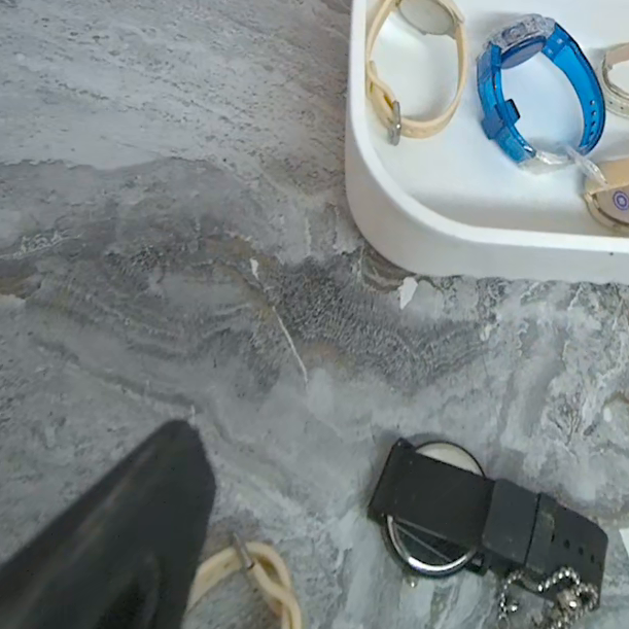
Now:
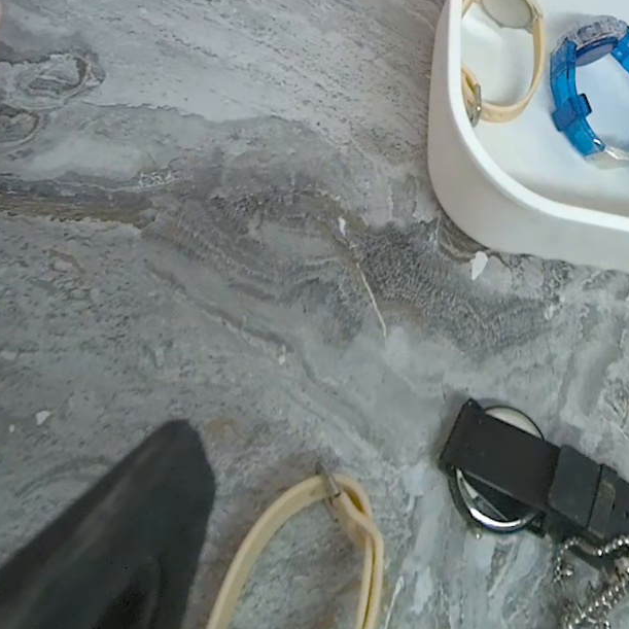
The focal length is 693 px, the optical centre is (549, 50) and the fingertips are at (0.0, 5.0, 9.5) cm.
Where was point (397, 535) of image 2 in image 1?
[326, 595]
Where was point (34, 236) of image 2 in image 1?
out of view
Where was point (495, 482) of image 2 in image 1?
[428, 526]
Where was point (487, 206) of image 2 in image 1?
[406, 234]
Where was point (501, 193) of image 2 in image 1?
[415, 222]
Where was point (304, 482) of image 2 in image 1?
[217, 554]
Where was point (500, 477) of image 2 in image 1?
[433, 520]
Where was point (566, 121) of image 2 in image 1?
[495, 129]
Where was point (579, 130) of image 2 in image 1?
[508, 137]
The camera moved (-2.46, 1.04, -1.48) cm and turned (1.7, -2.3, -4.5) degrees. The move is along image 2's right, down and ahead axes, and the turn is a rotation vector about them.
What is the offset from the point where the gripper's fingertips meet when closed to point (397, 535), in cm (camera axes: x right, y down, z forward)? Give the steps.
Match in image 1: (326, 595)
Lens distortion: small
Corrected for the turn = (326, 595) rotated by (-1.7, 2.3, 4.5) degrees = (308, 603)
Parallax in x = 308 - 397 = -89 px
Pixels from centre = 308 - 549 = -241 px
Depth = (focal length · move right - pixels from centre · move ahead) / parallax = (693 · (-2.46) - (-241) · (-1.48)) / (-89) = (-1704.78 - 356.68) / (-89) = -2061.46 / (-89) = 23.2 cm
Right of the camera ≈ -5.0 cm
Down from the camera ≈ 15.2 cm
From the fingertips = (right, down, depth) - fingertips = (-5.0, 15.2, 23.2) - (0.0, 5.0, 9.5) = (-5.0, 10.2, 13.7) cm
Between the fingers? no
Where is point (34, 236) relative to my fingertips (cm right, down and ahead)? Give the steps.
Match in image 1: out of view, so can't triangulate
Estimated depth ≈ 24.0 cm
Right of the camera ≈ -17.8 cm
Down from the camera ≈ 6.0 cm
From the fingertips = (right, down, depth) - fingertips = (-17.8, 6.0, 24.0) - (0.0, 5.0, 9.5) = (-17.8, 1.0, 14.5) cm
Between the fingers? no
